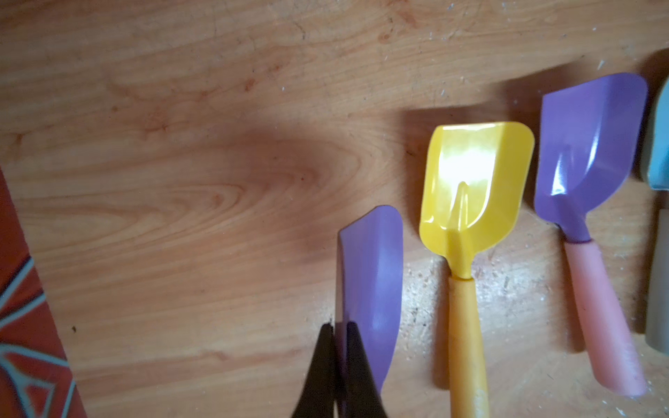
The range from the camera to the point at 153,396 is 18.7 centimeters.
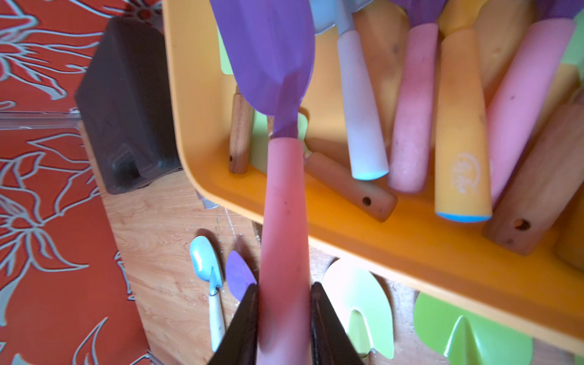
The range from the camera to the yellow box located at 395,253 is 13.4 centimeters.
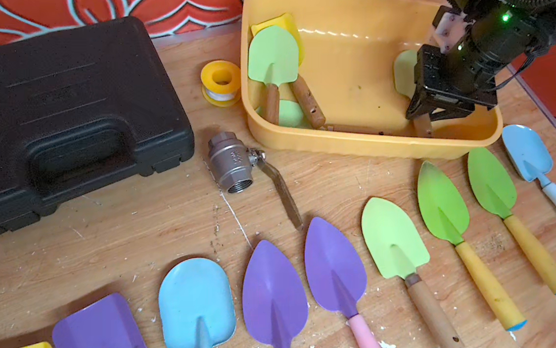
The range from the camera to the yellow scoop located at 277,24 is 50.9 centimeters.
